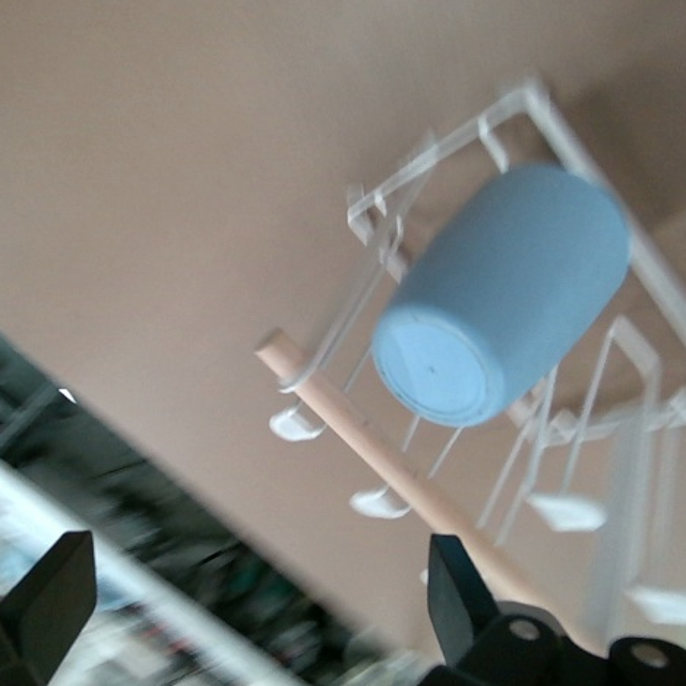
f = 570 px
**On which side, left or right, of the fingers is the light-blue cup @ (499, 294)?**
right

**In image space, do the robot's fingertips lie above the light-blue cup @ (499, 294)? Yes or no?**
no

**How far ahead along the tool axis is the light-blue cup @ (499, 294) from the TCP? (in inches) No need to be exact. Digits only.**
1

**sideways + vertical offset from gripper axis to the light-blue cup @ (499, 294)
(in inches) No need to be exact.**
3 right and 3 up

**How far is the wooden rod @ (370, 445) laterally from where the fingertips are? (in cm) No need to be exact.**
4 right

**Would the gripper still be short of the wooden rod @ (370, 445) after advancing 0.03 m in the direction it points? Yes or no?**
yes

